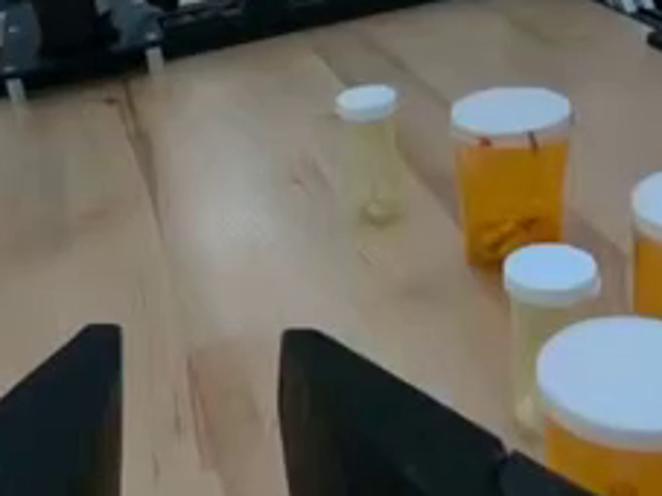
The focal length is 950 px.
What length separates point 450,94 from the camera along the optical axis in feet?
1.942

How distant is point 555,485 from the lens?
0.242ft

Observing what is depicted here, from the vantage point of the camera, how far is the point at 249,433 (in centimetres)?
34.8

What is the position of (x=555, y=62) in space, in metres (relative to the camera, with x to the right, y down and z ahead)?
(0.134, -0.115, 0.620)

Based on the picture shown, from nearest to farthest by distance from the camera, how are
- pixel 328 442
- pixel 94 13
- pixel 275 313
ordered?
pixel 328 442, pixel 275 313, pixel 94 13

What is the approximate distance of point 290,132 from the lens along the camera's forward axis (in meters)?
0.570

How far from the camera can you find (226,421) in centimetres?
35.3

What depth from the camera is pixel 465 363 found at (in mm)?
377

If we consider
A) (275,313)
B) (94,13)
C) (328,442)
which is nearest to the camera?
(328,442)

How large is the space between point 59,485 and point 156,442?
0.287 meters

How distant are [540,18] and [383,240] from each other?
309 mm

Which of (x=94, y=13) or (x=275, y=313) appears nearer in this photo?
(x=275, y=313)

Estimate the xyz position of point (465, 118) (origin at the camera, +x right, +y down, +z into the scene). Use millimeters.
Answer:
(52, -53, 405)

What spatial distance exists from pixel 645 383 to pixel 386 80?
1.321 feet

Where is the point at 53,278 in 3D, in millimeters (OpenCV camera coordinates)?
(-135, 15, 446)

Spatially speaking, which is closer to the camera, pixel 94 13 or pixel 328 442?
pixel 328 442

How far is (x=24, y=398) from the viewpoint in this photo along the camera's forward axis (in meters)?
0.081

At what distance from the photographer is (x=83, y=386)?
3.32 inches

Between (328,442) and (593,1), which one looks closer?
(328,442)

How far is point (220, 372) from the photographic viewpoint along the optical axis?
37.9 centimetres

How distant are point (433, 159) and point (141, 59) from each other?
288 millimetres

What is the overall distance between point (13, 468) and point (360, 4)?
71.1 centimetres

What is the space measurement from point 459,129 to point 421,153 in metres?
0.125
